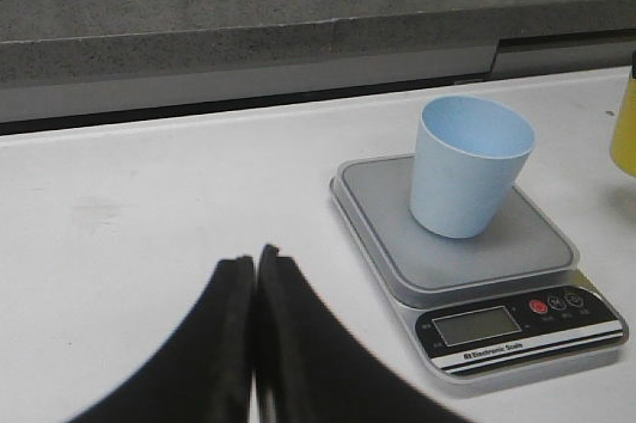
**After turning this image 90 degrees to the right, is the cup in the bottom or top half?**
Bottom

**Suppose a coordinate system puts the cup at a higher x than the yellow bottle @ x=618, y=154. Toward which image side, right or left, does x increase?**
Left

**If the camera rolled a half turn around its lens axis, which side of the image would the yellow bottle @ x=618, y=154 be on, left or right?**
Left

